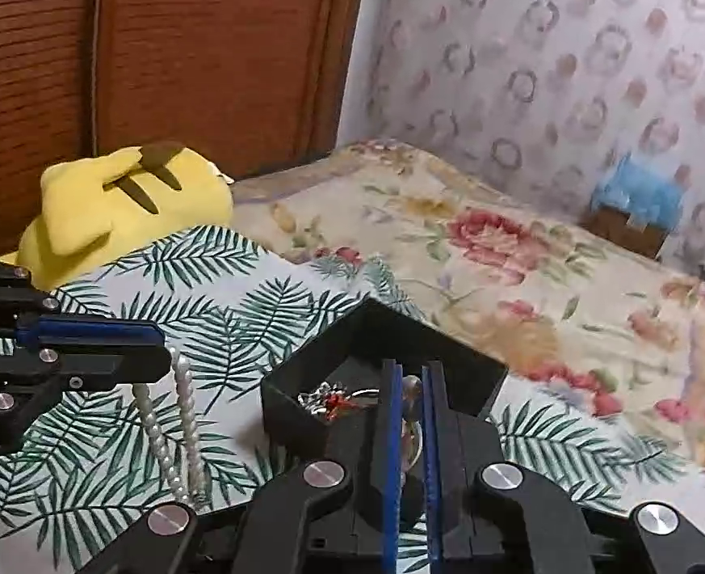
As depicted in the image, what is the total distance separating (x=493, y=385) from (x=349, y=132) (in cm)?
230.7

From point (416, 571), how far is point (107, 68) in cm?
96.7

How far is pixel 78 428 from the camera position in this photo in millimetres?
318

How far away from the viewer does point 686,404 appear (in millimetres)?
784

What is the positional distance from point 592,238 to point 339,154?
789 millimetres

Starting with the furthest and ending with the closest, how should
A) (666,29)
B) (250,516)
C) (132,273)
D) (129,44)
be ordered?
(666,29) → (129,44) → (132,273) → (250,516)

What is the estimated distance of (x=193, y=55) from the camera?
0.99m

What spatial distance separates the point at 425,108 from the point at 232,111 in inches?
50.23

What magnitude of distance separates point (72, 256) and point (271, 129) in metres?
0.83

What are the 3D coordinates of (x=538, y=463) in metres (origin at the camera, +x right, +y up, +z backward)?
(0.137, -0.136, -0.342)

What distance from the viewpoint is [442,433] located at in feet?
0.30

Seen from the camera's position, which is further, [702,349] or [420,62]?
[420,62]

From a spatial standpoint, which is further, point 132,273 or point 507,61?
point 507,61

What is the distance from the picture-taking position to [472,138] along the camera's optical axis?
7.053 feet

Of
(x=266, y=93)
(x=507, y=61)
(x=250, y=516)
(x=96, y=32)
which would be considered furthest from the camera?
(x=507, y=61)

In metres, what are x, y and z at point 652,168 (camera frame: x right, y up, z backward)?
(1.233, 0.481, -1.743)

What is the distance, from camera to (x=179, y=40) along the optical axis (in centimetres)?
93.8

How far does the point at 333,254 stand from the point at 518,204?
2.255 feet

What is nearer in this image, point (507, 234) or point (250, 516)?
point (250, 516)

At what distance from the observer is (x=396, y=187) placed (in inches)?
53.44

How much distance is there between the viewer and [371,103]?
2.37 metres

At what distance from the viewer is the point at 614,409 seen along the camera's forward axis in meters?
0.76

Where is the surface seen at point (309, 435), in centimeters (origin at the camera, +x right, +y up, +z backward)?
(-2.8, -9.4, -30.7)
